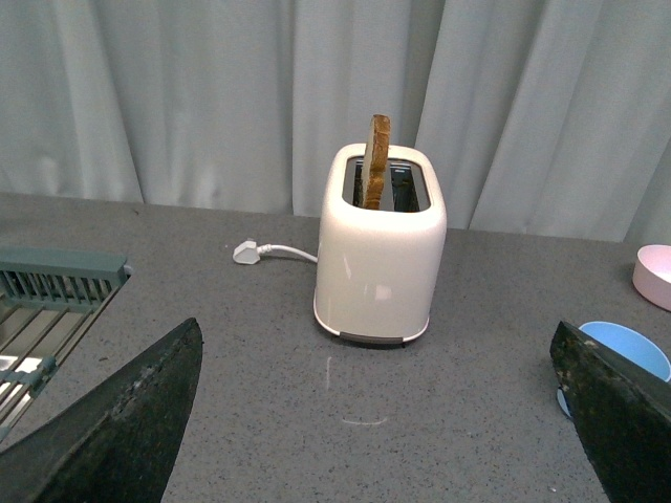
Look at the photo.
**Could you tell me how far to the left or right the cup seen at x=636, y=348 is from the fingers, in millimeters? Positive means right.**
283

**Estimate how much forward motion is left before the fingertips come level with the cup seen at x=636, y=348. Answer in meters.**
0.224

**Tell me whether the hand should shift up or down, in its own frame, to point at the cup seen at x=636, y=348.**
down

